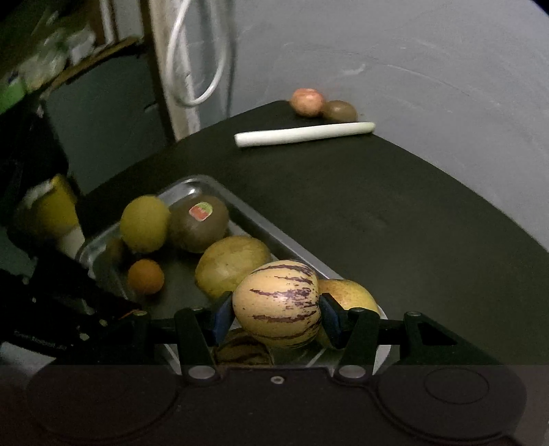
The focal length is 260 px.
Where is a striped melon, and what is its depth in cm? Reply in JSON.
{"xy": [275, 304], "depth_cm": 12.5}
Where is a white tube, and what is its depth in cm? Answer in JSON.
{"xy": [317, 132], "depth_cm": 39.8}
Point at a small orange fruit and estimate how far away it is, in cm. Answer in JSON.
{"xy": [145, 276], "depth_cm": 21.7}
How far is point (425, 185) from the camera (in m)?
0.35
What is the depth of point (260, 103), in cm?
60.8
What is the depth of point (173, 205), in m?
0.31
